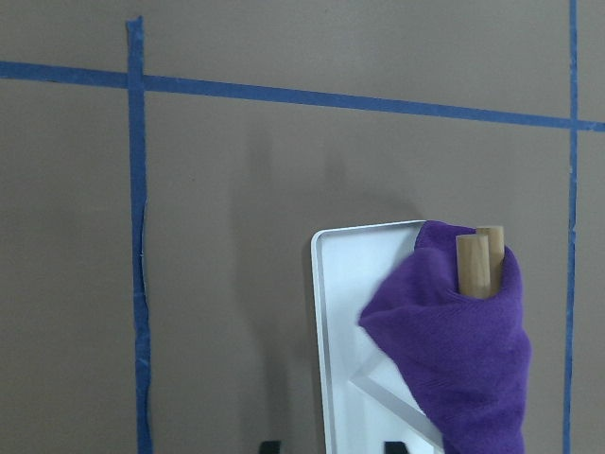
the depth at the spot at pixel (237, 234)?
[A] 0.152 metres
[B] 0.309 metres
B
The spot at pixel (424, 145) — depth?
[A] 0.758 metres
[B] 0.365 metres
B
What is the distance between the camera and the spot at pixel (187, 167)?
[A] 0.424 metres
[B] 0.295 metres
B
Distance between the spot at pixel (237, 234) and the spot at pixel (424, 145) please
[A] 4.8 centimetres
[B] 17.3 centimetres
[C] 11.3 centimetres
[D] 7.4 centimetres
B
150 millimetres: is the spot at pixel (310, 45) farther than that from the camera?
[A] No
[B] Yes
B
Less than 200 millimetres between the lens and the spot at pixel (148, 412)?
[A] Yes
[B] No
B
